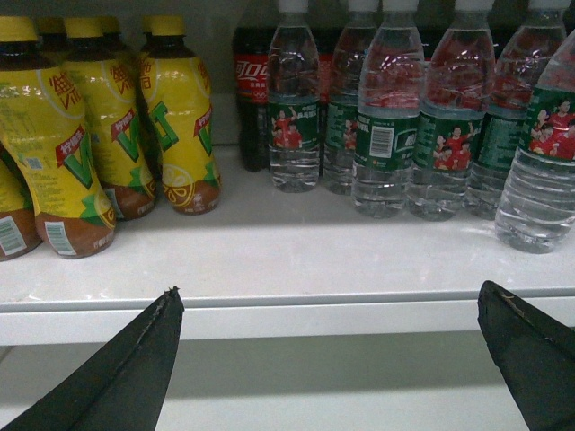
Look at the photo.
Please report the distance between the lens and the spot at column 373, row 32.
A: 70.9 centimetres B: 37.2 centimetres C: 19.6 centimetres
B
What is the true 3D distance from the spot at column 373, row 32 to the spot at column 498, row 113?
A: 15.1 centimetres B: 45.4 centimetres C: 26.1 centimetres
A
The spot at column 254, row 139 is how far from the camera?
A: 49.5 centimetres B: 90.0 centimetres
A
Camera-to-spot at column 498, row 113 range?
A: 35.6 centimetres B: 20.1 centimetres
A
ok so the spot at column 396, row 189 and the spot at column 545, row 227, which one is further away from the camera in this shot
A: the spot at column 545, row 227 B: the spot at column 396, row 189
B
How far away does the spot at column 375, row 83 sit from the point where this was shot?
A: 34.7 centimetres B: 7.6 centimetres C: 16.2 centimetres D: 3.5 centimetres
A
